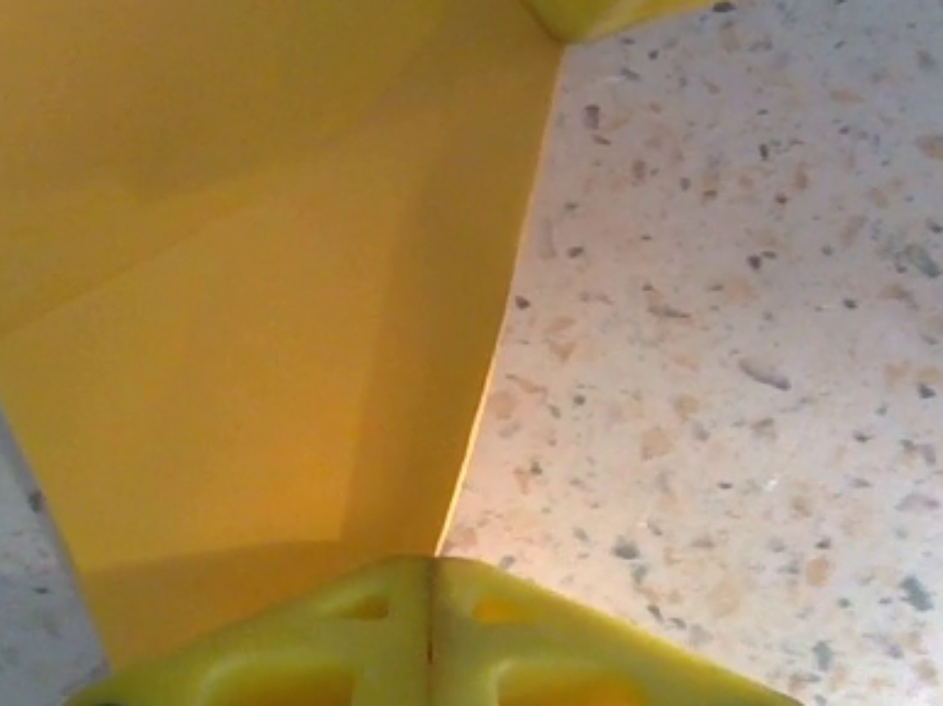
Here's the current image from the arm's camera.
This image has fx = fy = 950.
Does the end effector need a leftward or rightward shift to align with the orange-yellow sheet @ (213, 64)?
left
For alignment with the orange-yellow sheet @ (213, 64), how much vertical motion in the tool frame does the gripper need (centimetres)?
up 3.8
In the direction the gripper is pointing, how far off is the orange-yellow sheet @ (213, 64) (centimetres)? Leave out the unit.
6.1
